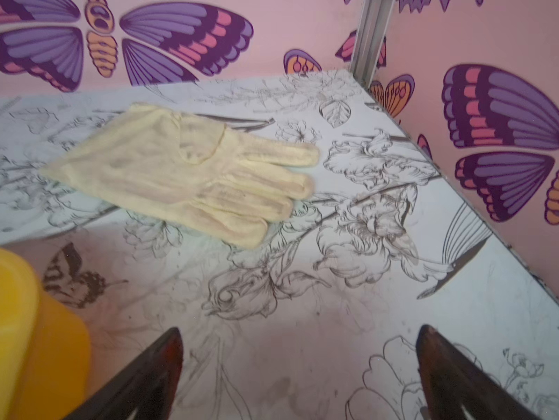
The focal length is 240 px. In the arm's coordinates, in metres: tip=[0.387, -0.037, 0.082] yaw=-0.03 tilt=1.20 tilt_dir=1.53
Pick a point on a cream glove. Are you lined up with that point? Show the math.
Cream glove: at (163, 162)
Going straight down, the gripper lands at: (294, 374)
Gap right in the picture ≈ -0.142 m
Gap up in the picture ≈ 0.168 m
Picture right, in the arm's axes = (cos(yaw), sin(yaw)) = (cos(-0.03), sin(-0.03)) = (1.000, -0.030)
Picture up, in the arm's axes = (-sin(yaw), cos(yaw)) = (0.030, 1.000)
Move = gap right × picture right + gap up × picture up = -0.142 × (1.000, -0.030) + 0.168 × (0.030, 1.000) = (-0.137, 0.172) m
Goal = tip + move = (0.387, -0.037) + (-0.137, 0.172) = (0.250, 0.135) m
Length of the move = √((-0.137)² + 0.172²) = 0.220 m
Lined up (within 0.02 m)? 0.220 ≥ 0.02, so no
